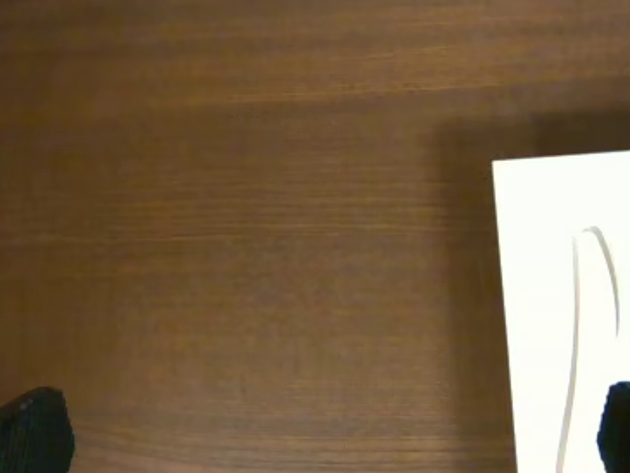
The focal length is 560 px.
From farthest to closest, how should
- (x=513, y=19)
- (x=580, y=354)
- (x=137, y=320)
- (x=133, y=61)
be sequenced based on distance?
(x=133, y=61), (x=137, y=320), (x=513, y=19), (x=580, y=354)

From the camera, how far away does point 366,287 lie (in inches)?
15.64

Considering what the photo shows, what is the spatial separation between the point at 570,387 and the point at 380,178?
0.188m

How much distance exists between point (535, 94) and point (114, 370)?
37.1 centimetres

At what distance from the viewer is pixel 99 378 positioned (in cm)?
43.7

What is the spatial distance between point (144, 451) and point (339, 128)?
0.278 m

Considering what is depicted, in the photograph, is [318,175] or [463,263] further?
[318,175]

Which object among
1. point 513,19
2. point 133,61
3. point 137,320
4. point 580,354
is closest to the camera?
point 580,354

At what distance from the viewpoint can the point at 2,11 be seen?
503 mm

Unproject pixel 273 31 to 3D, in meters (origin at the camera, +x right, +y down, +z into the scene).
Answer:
(-0.032, -0.162, 0.439)

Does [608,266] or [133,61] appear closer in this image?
[608,266]

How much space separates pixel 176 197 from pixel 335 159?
12.8 centimetres

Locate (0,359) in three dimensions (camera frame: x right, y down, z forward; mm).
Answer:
(-250, 98, 459)

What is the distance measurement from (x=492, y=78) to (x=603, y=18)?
88mm

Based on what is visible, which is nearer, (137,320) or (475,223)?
(475,223)

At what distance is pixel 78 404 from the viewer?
17.24 inches

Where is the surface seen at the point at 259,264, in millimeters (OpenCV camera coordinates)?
(-40, 21, 418)

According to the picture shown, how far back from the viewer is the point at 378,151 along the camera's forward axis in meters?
0.407

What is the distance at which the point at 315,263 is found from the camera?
0.408 meters

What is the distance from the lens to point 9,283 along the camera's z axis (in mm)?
466

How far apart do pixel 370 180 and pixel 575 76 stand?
16.2 centimetres

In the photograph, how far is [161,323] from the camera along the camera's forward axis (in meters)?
0.430

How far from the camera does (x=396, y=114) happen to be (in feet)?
1.338
